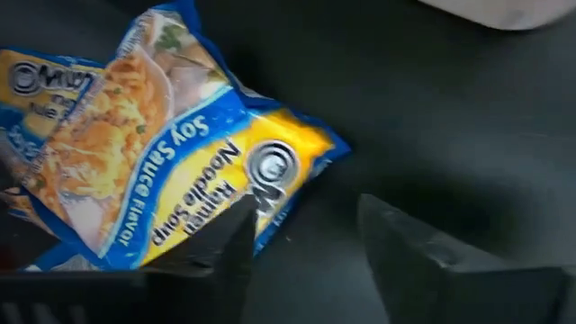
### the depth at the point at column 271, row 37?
around 159 mm

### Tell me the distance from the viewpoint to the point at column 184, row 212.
around 129 mm

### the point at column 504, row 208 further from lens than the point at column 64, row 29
no

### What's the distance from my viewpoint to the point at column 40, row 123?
around 182 mm

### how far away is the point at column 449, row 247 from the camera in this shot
around 66 mm

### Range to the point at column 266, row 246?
around 160 mm

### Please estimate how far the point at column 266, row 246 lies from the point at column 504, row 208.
around 112 mm

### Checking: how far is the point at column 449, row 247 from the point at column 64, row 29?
around 282 mm

